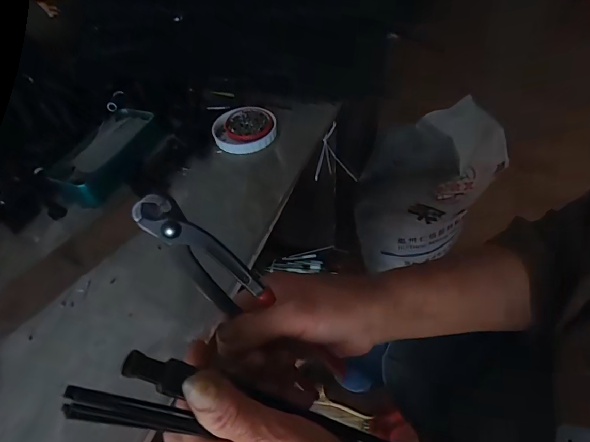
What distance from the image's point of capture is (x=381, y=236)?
1.077 meters

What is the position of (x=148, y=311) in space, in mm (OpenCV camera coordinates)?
(-141, 87, 360)

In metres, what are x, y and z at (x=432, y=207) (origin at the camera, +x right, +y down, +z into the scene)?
(0.346, -0.035, 0.914)

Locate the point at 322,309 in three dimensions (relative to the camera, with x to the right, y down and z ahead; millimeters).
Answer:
(18, 58, 243)

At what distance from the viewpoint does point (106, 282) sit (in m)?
0.384

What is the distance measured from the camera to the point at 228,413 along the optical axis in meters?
0.192

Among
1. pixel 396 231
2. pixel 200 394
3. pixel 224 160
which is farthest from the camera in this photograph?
pixel 396 231

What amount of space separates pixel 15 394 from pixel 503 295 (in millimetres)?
413

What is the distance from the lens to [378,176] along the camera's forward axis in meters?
1.088

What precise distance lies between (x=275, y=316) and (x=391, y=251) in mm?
919

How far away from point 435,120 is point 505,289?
0.595 metres

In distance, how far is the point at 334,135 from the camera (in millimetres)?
832

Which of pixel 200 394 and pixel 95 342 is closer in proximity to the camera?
pixel 200 394

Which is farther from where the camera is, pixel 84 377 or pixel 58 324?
pixel 58 324

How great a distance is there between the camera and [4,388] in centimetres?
32.2

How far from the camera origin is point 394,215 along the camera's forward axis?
3.294 ft

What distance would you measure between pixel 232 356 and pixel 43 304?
250 millimetres

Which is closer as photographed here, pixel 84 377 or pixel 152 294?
pixel 84 377

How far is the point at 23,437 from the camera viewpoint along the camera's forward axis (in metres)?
0.295

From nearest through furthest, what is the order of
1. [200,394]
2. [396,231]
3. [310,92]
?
[200,394] → [310,92] → [396,231]

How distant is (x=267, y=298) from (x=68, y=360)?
210mm

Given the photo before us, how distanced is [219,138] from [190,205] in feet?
0.422

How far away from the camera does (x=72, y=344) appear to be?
34.5cm
